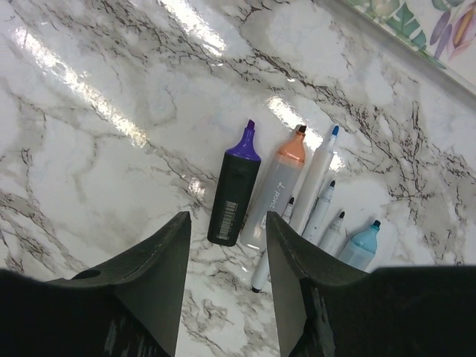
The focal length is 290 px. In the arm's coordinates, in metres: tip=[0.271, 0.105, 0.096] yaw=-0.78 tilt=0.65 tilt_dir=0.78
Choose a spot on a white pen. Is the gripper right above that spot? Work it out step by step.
White pen: at (260, 277)
Going straight down, the gripper lands at: (230, 186)
Gap right in the picture ≈ 0.024 m
Gap up in the picture ≈ -0.081 m
Picture right, in the arm's axes = (cos(yaw), sin(yaw)) = (cos(-0.78), sin(-0.78)) = (0.711, -0.703)
Picture up, in the arm's axes = (-sin(yaw), cos(yaw)) = (0.703, 0.711)
Move = gap right × picture right + gap up × picture up = 0.024 × (0.711, -0.703) + (-0.081) × (0.703, 0.711) = (-0.040, -0.074) m
Target = tip + move = (0.271, 0.105) + (-0.040, -0.074) = (0.231, 0.031) m
Length of the move = √((-0.040)² + (-0.074)²) = 0.084 m
Lined up (within 0.02 m)? 0.084 ≥ 0.02, so no
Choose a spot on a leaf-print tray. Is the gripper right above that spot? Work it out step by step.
Leaf-print tray: at (436, 27)
Going straight down, the gripper lands at: (230, 186)
Gap right in the picture ≈ 0.143 m
Gap up in the picture ≈ 0.110 m
Picture right, in the arm's axes = (cos(yaw), sin(yaw)) = (cos(-0.78), sin(-0.78)) = (0.711, -0.703)
Picture up, in the arm's axes = (-sin(yaw), cos(yaw)) = (0.703, 0.711)
Move = gap right × picture right + gap up × picture up = 0.143 × (0.711, -0.703) + 0.110 × (0.703, 0.711) = (0.179, -0.022) m
Target = tip + move = (0.271, 0.105) + (0.179, -0.022) = (0.450, 0.083) m
Length of the move = √(0.179² + (-0.022)²) = 0.180 m
Lined up (within 0.02 m)? 0.180 ≥ 0.02, so no
